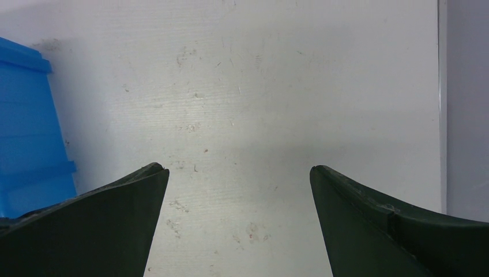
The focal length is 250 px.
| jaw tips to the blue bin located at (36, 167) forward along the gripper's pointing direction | 0.08 meters |
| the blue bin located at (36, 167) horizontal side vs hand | left |
